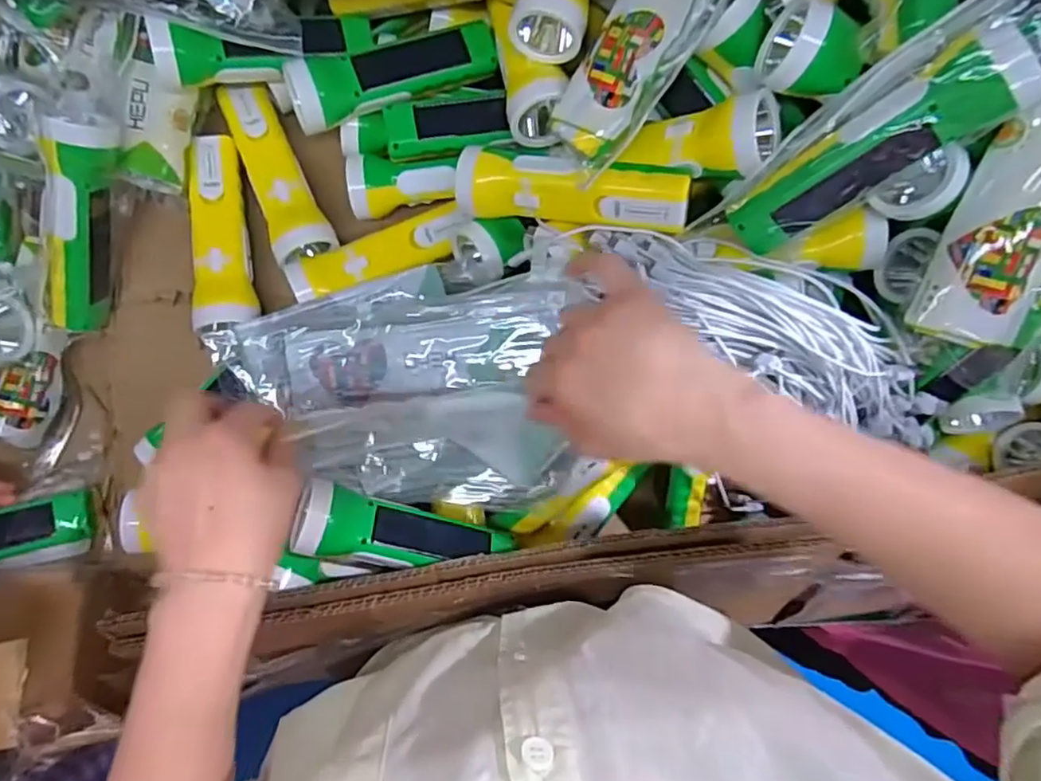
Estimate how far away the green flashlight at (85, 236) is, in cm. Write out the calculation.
Opposite edges: (80, 111), (80, 334)
Actual size: about 17.4 cm
Size in the image = 334 - 111 = 223 px
Focal length: about 630 px
Distance = focal length * actual size / size in the image = 630 * 17.4 / 223 = 49.2 cm
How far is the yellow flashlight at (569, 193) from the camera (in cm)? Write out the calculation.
Opposite edges: (455, 180), (688, 203)
Actual size: about 17.0 cm
Size in the image = sqrt((688 - 455)^2 + (203 - 180)^2) = 234 px
Distance = focal length * actual size / size in the image = 630 * 17.0 / 234 = 45.8 cm
